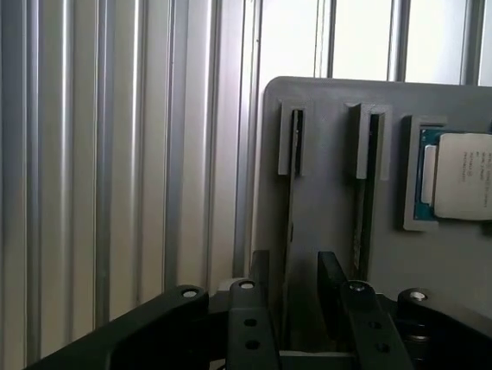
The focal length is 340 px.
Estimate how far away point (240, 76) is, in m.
0.188
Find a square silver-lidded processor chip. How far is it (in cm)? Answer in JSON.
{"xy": [474, 183], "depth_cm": 16.6}
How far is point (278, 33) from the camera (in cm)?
18.6
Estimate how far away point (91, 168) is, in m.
0.193
